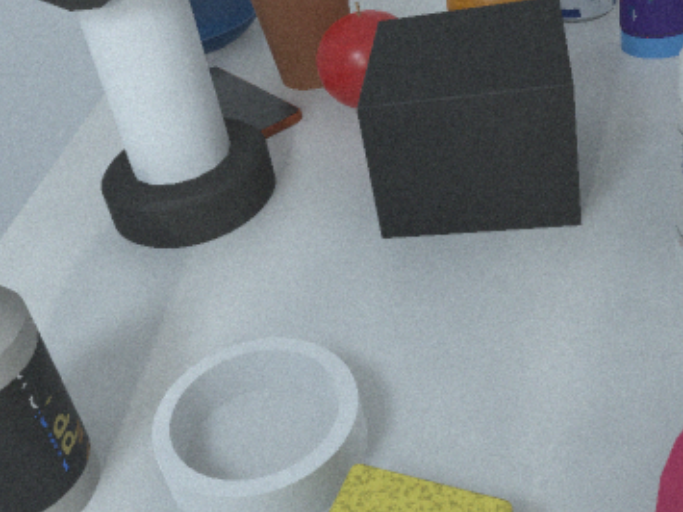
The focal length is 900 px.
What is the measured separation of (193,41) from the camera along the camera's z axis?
0.513 m

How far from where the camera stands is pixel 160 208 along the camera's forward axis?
20.80 inches

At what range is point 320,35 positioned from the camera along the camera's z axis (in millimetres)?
664

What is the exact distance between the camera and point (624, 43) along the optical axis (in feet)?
2.103

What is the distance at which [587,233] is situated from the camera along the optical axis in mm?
489

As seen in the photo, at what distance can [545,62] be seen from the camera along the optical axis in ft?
1.536

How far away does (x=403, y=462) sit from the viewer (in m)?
0.387

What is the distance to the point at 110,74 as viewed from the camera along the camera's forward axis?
505 millimetres

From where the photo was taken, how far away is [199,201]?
528mm
